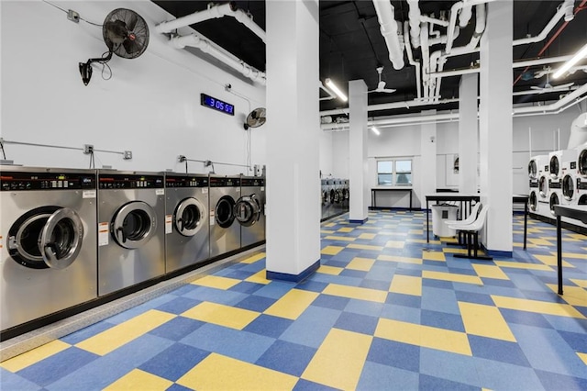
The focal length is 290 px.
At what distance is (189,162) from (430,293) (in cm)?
447

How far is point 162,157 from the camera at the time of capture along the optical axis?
15.7ft

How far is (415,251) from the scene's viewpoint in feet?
16.5

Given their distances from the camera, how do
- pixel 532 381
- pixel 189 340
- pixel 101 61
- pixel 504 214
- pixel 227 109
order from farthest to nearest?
pixel 227 109 > pixel 504 214 > pixel 101 61 > pixel 189 340 > pixel 532 381

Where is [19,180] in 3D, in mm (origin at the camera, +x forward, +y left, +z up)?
(2281, 2187, 121)

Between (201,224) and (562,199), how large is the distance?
851 cm

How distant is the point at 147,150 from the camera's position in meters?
4.51

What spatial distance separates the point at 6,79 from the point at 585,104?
572 inches

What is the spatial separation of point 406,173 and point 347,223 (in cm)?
577

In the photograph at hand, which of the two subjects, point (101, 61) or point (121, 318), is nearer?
point (121, 318)

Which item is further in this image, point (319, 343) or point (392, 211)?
point (392, 211)

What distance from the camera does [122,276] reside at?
303 centimetres

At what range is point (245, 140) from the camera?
7000mm

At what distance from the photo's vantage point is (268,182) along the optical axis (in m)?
3.68

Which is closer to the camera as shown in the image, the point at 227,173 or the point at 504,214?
the point at 504,214

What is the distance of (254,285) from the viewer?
3430 millimetres

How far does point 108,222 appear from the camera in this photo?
9.54 ft

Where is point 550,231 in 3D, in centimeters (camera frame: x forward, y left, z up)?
(682, -614, -86)

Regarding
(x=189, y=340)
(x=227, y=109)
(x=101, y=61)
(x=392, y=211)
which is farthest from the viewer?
(x=392, y=211)

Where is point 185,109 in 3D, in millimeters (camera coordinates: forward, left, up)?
(5242, 1978, 1574)

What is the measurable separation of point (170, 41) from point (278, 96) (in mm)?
2638

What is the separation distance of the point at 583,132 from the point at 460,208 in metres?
4.65

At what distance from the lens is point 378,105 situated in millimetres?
10078
